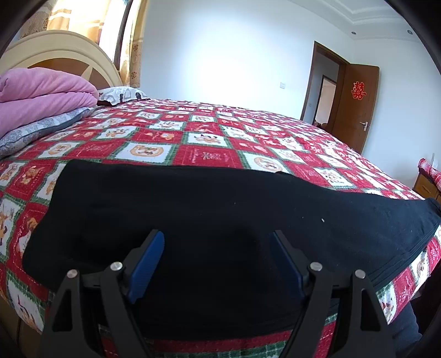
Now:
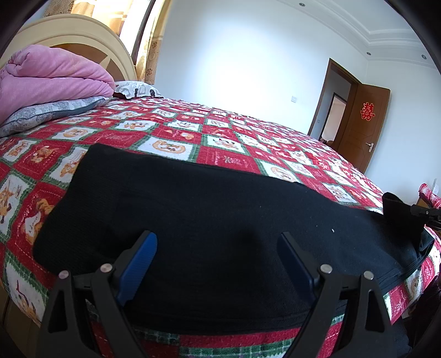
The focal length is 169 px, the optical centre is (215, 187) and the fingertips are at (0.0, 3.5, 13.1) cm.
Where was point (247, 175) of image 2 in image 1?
[225, 171]
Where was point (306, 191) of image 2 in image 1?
[290, 181]
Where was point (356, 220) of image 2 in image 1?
[350, 207]
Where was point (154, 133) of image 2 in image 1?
[134, 138]
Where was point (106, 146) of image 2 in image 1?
[82, 160]
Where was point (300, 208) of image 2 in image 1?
[283, 200]
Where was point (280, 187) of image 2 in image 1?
[261, 181]
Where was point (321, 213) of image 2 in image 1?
[309, 202]
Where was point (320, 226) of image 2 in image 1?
[308, 218]
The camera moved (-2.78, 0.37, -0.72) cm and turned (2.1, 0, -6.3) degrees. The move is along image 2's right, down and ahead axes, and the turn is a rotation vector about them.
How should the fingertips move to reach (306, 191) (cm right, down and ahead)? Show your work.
Same point in image 1: (290, 181)
Lens distortion: too large to triangulate
Estimated depth ~ 19.8 cm
Right of the camera ~ 12.0 cm
Down from the camera ~ 0.5 cm
Offset = (right, down, depth) - fingertips = (12.0, 0.5, 19.8) - (0.0, 3.5, 13.1) = (12.0, -3.0, 6.7) cm
Between the fingers? no
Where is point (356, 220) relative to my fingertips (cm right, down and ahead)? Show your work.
Same point in image 1: (350, 207)
Lens distortion: too large to triangulate
Estimated depth ~ 18.9 cm
Right of the camera ~ 21.8 cm
Down from the camera ~ 5.1 cm
Offset = (right, down, depth) - fingertips = (21.8, 5.1, 18.9) - (0.0, 3.5, 13.1) = (21.8, 1.6, 5.8) cm
Between the fingers? no
